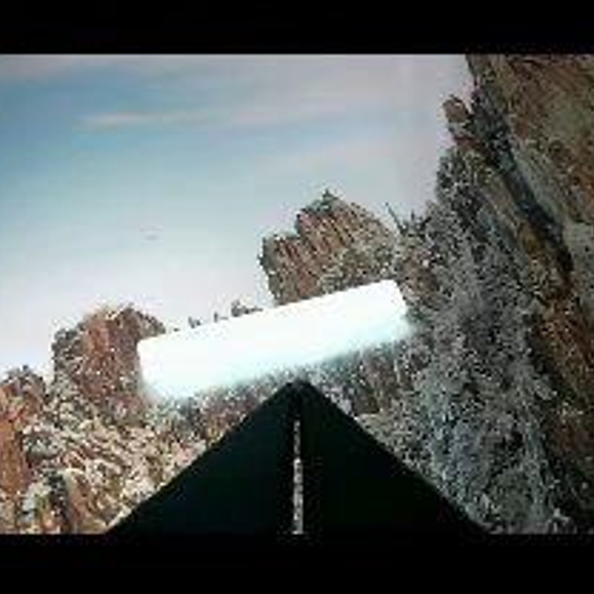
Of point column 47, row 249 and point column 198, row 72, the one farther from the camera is point column 198, row 72.
